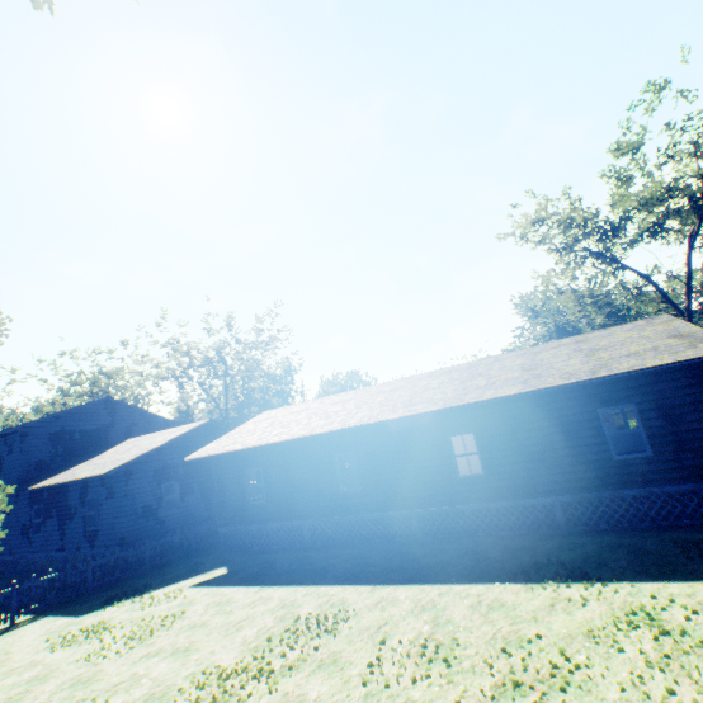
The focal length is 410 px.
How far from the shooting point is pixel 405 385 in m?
19.9

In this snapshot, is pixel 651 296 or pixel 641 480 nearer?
pixel 641 480

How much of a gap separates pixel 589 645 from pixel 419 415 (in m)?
8.31

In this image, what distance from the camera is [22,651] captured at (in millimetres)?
11398

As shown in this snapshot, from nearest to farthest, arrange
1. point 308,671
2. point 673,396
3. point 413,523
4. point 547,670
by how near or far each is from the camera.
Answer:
point 547,670
point 308,671
point 673,396
point 413,523

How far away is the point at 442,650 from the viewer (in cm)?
759

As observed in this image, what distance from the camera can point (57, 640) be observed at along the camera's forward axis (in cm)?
1179

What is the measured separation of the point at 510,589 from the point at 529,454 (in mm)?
5295

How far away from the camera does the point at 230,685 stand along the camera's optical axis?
7707mm

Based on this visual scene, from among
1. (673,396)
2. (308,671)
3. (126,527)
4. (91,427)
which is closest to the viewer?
(308,671)

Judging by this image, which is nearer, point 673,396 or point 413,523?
point 673,396

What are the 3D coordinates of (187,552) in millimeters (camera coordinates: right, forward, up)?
(-8075, 20521, -9864)

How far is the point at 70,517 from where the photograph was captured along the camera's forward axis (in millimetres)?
21701

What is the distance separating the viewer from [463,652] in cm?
738

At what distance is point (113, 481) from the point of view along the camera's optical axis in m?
20.4

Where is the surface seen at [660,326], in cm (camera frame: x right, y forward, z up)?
(1155, 1511, 93)

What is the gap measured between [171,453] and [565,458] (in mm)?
19293

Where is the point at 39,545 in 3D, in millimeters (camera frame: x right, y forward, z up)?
(-16931, 22695, -10492)

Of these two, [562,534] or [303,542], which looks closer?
[562,534]

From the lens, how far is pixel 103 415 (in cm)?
2988

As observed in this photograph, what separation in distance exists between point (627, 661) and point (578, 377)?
7929mm

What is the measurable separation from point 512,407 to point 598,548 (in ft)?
15.4

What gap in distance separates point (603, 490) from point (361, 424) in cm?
814
